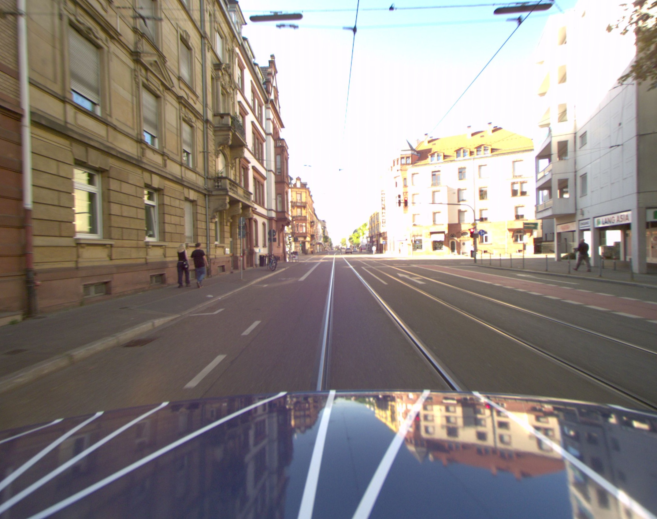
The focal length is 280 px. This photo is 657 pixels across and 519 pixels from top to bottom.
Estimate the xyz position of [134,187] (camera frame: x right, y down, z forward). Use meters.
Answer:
(-6.69, -2.49, 9.63)

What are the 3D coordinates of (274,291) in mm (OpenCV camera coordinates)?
(-2166, 1285, 11344)

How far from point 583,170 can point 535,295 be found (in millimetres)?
16086

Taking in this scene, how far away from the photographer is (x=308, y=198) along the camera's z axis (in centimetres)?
6873

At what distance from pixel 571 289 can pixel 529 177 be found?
38680 millimetres

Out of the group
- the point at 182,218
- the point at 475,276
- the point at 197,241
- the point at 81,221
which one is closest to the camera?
the point at 81,221

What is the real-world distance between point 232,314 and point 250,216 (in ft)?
41.7

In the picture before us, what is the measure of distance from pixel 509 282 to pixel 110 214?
51.1 feet

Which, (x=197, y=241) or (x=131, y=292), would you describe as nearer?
(x=131, y=292)

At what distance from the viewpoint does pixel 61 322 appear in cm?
651

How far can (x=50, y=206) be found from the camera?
684 centimetres

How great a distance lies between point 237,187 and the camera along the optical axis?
54.6 feet

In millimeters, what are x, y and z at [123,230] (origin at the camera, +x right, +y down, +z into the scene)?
(-6681, -959, 9168)

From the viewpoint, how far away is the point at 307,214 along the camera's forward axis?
68.5 m

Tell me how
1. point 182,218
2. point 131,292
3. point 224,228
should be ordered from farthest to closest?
point 224,228, point 182,218, point 131,292

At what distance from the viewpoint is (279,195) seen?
30.4 m

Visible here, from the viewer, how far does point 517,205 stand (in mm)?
41140

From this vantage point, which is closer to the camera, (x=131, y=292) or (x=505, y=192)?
(x=131, y=292)

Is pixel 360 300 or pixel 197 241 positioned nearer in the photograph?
pixel 360 300

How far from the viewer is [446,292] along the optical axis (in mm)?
9775

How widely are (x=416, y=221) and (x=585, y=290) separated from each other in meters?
34.4

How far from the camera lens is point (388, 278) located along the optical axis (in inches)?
564

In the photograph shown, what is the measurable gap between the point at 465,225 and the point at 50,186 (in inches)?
1891
